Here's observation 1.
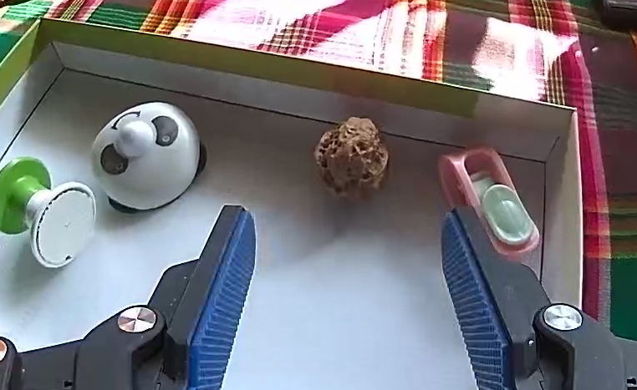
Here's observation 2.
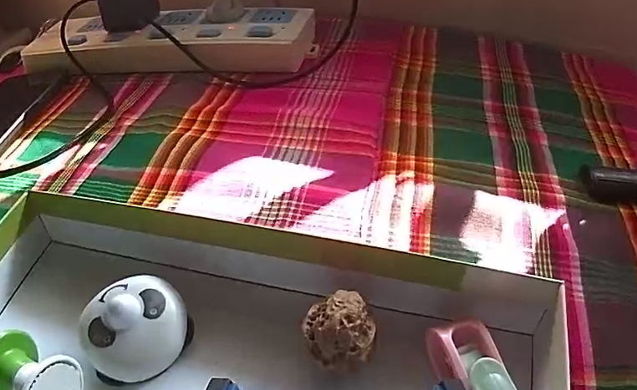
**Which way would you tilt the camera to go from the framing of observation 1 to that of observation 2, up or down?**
Up

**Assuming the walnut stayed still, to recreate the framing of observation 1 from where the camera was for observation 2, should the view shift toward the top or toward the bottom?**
Toward the bottom

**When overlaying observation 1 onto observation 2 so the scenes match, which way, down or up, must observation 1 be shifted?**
Down

